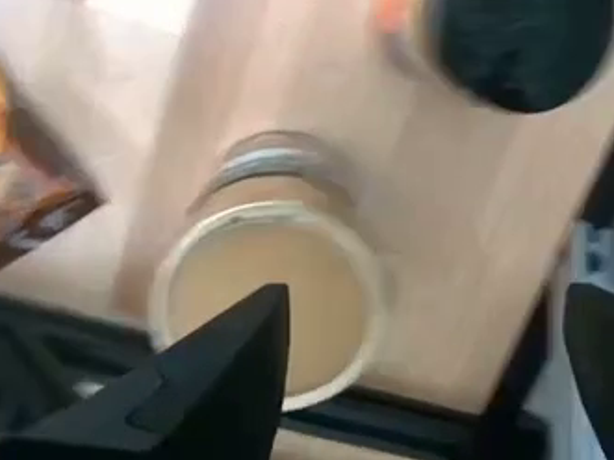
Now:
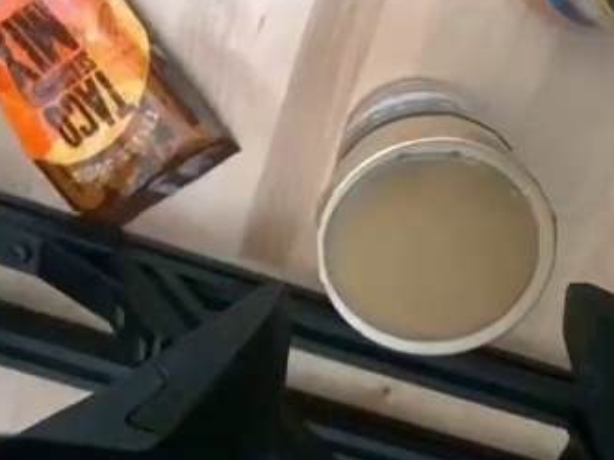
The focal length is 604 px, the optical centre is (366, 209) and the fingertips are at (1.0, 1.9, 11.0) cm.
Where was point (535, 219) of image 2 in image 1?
[359, 280]
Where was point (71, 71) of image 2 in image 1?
out of view
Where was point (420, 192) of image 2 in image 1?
[252, 254]
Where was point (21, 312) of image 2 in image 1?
out of view
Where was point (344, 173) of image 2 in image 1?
[184, 233]
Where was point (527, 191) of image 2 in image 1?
[353, 254]
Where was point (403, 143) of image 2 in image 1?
[241, 206]
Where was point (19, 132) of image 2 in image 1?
out of view
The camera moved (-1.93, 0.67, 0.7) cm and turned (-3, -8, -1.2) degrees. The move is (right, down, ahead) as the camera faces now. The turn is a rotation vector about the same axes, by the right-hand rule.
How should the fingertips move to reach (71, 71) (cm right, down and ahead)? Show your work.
In image 1: out of view, so can't triangulate
Depth ≈ 23.2 cm
Right of the camera = (x − centre x) × depth / focal length = (71 − 366) × 23.2 / 604 = -11.3 cm
Down from the camera = (y − centre y) × depth / focal length = (71 − 209) × 23.2 / 604 = -5.3 cm
Offset = (right, down, depth) − fingertips = (-11.3, -5.3, 23.2) − (1.0, 1.9, 11.0) = (-12.3, -7.2, 12.2) cm
Would the fingertips close on that exact spot? no
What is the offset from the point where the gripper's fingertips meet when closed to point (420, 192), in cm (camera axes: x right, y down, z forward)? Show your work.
In image 1: (252, 254)
Lens distortion: small
With the camera's turn undone = (252, 254) rotated by (3, 8, 1.2) degrees = (337, 220)
Shift in x = 337 − 420 = -83 px
Pixels from centre = 337 − 366 = -29 px
Depth = (focal length × move right − pixels from centre × move ahead) / shift = (604 × (-1.93) − (-29) × 0.7) / (-83) = (-1165.72 − (-20.3)) / (-83) = -1145.42 / (-83) = 13.8 cm
Right of the camera = (x − centre x) × depth / focal length = (420 − 366) × 13.8 / 604 = 1.2 cm
Down from the camera = (y − centre y) × depth / focal length = (192 − 209) × 13.8 / 604 = -0.4 cm
Offset = (right, down, depth) − fingertips = (1.2, -0.4, 13.8) − (1.0, 1.9, 11.0) = (0.2, -2.3, 2.8) cm
Would the fingertips close on that exact spot? no
